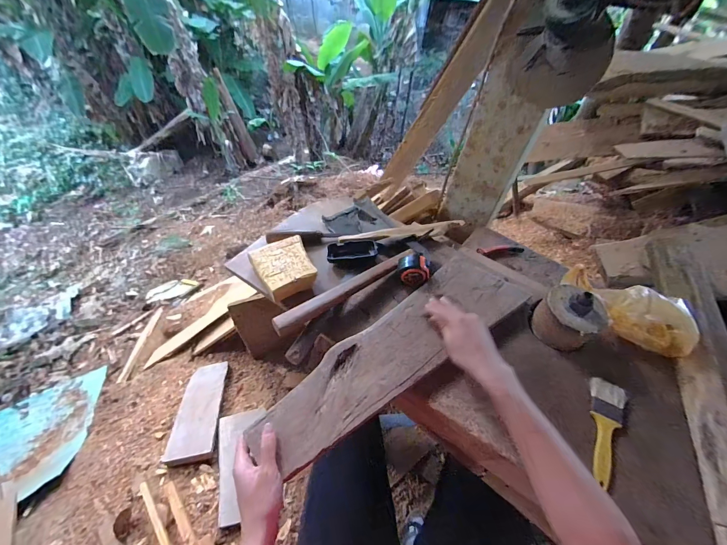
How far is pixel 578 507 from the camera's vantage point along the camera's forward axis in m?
0.380

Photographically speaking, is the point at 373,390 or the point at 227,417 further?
the point at 227,417

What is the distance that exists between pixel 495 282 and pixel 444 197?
0.422m

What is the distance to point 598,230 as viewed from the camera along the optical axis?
6.863 feet

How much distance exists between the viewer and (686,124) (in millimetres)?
1743

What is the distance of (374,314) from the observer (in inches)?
25.30

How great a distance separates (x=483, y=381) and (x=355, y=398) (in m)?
0.198

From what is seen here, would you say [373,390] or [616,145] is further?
[616,145]

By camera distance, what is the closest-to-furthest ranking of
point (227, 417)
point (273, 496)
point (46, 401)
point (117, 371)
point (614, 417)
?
point (273, 496) → point (614, 417) → point (227, 417) → point (46, 401) → point (117, 371)

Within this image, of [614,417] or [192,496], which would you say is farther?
[192,496]

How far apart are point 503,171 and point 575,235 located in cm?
144.4

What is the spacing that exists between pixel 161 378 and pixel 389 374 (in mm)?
1434

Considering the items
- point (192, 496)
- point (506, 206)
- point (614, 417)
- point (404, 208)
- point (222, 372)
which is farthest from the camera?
point (506, 206)

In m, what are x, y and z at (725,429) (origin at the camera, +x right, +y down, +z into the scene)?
(0.571, 0.248, 0.499)

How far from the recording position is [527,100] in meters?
0.692

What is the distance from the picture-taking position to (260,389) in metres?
1.324

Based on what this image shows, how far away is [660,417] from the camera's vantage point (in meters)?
0.516

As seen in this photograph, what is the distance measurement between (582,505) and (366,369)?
32.3 cm

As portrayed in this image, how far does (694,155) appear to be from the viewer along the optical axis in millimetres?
1835

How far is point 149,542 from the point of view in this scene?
39.47 inches

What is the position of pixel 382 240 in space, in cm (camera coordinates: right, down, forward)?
(4.4, -7.5, 73.0)

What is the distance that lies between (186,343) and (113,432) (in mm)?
504

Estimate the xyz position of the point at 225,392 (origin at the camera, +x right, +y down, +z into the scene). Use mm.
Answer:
(-581, 503, 1324)
